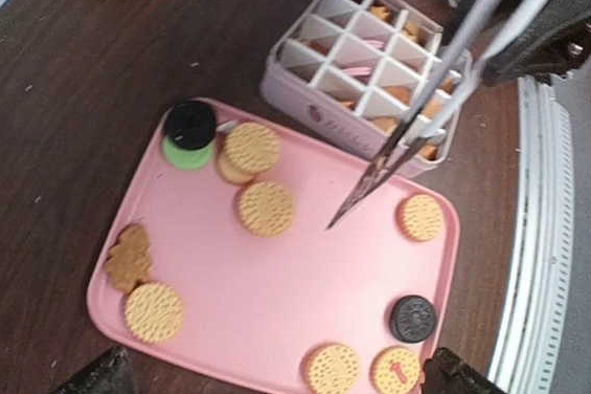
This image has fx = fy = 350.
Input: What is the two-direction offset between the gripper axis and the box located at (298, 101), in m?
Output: Right by 0.016 m, up by 0.032 m.
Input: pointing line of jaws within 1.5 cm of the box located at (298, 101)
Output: No.
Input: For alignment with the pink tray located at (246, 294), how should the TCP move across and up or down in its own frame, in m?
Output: Left by 0.028 m, down by 0.107 m.
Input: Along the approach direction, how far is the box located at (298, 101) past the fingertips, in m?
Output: 0.250 m.
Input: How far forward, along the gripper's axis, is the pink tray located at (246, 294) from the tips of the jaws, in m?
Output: 0.156 m.
